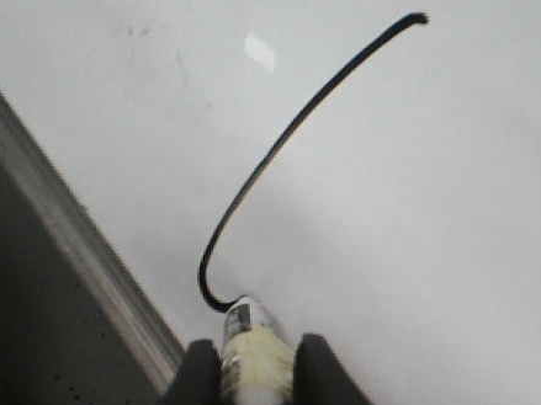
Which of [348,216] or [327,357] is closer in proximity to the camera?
[327,357]

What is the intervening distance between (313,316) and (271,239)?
0.030m

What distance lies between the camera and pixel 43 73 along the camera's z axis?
24.0cm

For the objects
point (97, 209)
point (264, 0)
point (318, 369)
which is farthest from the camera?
point (97, 209)

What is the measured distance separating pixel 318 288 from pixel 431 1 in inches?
3.74

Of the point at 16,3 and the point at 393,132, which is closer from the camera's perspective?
the point at 393,132

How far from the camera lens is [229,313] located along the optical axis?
0.592 ft

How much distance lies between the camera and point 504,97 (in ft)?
0.580

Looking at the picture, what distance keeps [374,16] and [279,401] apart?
13.2 centimetres

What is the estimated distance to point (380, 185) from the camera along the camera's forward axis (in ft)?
0.620

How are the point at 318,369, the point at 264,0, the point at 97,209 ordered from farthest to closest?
the point at 97,209 → the point at 264,0 → the point at 318,369

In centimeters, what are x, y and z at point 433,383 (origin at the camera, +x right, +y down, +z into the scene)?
(5.0, 5.6, 18.6)

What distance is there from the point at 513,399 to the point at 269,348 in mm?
99

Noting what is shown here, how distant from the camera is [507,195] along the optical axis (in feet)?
0.577

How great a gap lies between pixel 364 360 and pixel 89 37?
6.08 inches

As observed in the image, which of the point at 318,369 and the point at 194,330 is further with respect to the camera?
the point at 194,330

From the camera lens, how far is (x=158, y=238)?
0.219 metres

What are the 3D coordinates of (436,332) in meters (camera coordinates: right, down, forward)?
(0.051, 0.040, 0.184)

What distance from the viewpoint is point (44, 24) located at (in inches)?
9.44

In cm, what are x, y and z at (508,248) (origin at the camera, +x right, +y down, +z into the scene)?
(6.8, 1.3, 17.5)

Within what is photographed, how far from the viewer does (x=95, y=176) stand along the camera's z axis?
0.229 m

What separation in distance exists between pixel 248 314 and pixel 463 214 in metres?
0.070

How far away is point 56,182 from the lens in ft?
0.773
